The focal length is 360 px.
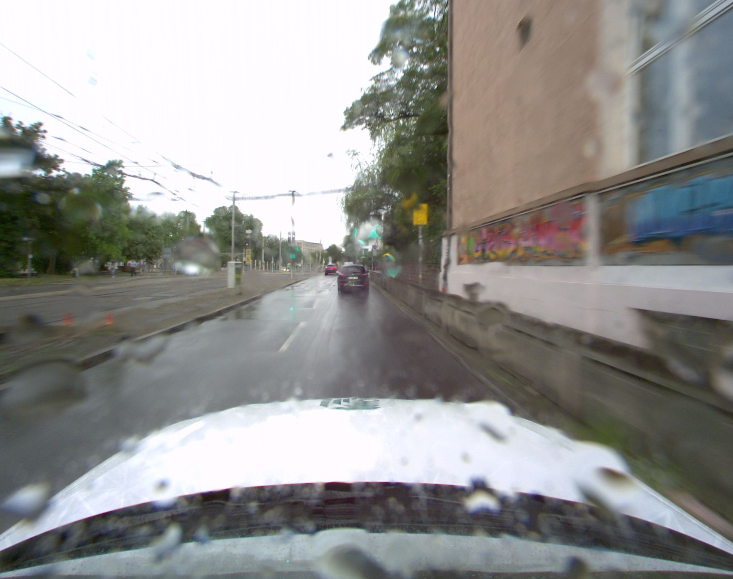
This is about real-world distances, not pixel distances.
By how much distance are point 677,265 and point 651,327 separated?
113 cm

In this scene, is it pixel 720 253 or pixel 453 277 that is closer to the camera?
pixel 720 253

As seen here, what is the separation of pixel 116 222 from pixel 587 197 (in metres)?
48.4

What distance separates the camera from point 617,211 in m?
5.82

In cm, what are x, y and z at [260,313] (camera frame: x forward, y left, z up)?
(1166, 347, -73)

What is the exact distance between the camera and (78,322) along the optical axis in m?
8.29

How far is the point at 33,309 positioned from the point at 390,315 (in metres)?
11.1

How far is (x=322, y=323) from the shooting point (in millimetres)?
9371

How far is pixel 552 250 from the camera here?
24.4 ft

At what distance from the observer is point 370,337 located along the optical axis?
7566 mm

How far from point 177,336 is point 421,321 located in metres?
5.65

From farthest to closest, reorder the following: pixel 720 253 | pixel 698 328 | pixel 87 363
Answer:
pixel 87 363, pixel 698 328, pixel 720 253

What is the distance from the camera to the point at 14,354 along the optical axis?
18.6 feet

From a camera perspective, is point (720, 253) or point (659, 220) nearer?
point (720, 253)

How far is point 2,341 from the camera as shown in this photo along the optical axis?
702 cm

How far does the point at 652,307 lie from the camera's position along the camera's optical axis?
5233 millimetres

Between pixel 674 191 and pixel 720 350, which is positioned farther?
pixel 674 191

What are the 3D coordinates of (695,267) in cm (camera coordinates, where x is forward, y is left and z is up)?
(462, -395, 28)

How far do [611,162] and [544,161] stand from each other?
1.75 metres

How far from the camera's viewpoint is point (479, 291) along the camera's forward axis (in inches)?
444

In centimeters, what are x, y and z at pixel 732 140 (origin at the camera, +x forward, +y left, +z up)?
(404, -391, 160)

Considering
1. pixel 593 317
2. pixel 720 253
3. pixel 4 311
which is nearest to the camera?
pixel 720 253

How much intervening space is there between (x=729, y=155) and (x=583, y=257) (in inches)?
99.6
